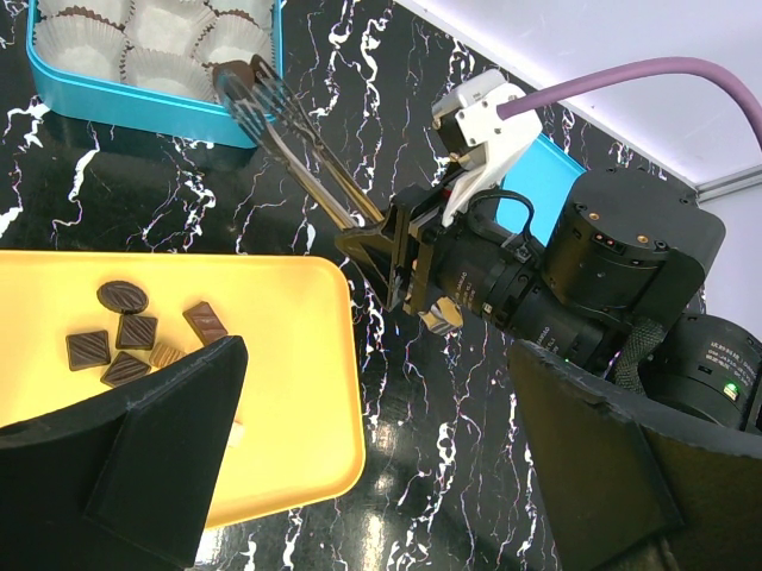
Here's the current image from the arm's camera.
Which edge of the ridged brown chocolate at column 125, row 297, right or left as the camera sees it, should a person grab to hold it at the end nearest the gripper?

right

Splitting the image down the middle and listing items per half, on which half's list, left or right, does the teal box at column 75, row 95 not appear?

right

